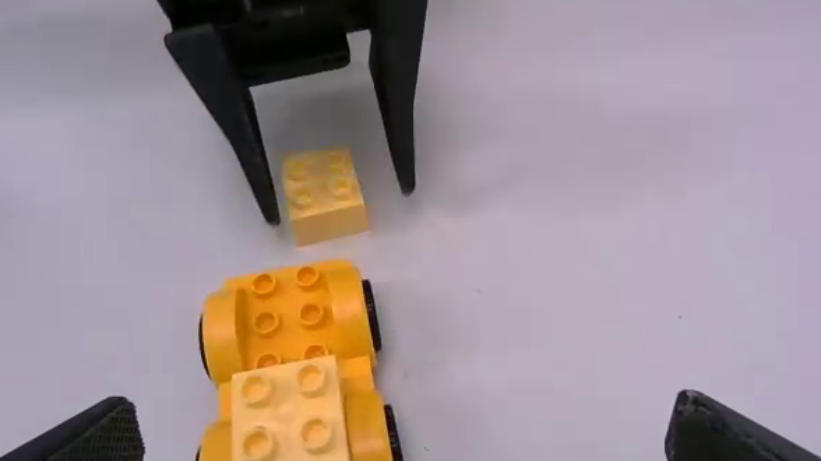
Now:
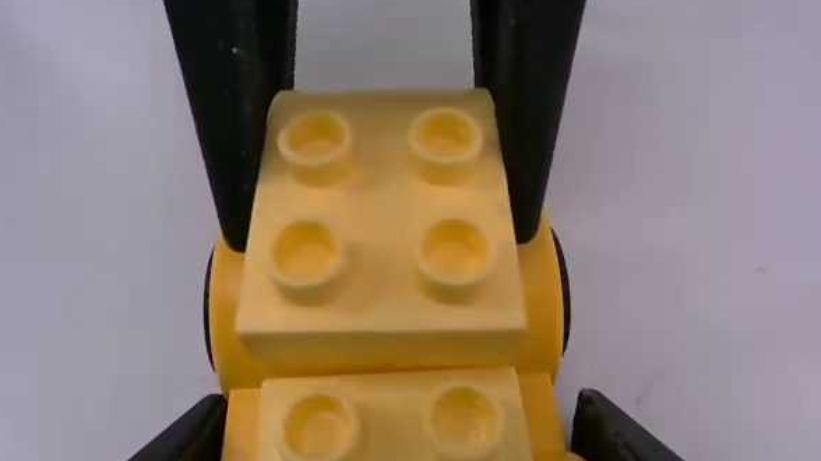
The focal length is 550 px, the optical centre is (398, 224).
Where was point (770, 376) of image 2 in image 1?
[476, 349]
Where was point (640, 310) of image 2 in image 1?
[411, 324]
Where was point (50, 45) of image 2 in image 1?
[41, 201]
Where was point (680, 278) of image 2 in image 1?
[435, 302]
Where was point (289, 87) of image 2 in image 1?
moved
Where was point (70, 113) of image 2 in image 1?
[65, 250]
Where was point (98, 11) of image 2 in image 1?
[68, 171]
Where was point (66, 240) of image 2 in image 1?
[80, 334]
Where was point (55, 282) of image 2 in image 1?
[79, 360]
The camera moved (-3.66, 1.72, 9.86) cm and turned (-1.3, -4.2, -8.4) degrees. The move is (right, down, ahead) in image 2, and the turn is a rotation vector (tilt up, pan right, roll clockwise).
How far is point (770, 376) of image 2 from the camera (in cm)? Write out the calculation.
Match in image 1: (476, 349)
Lens distortion: small
With the camera's turn undone = (476, 349) rotated by (1.3, 4.2, 8.4) degrees = (499, 350)
Parallax in x = 499 - 770 = -271 px
Pixels from centre = 499 - 398 = 101 px
Depth = (focal length · move right - pixels from centre · move ahead) / parallax = (550 · (-3.66) - 101 · 9.86) / (-271) = (-2013 - 995.86) / (-271) = -3008.86 / (-271) = 11.1 cm
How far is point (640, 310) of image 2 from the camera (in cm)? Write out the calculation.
Match in image 1: (411, 324)
Lens distortion: small
With the camera's turn undone = (411, 324) rotated by (1.3, 4.2, 8.4) degrees = (437, 315)
Parallax in x = 437 - 640 = -203 px
Pixels from centre = 437 - 398 = 39 px
Depth = (focal length · move right - pixels from centre · move ahead) / parallax = (550 · (-3.66) - 39 · 9.86) / (-203) = (-2013 - 384.54) / (-203) = -2397.54 / (-203) = 11.8 cm
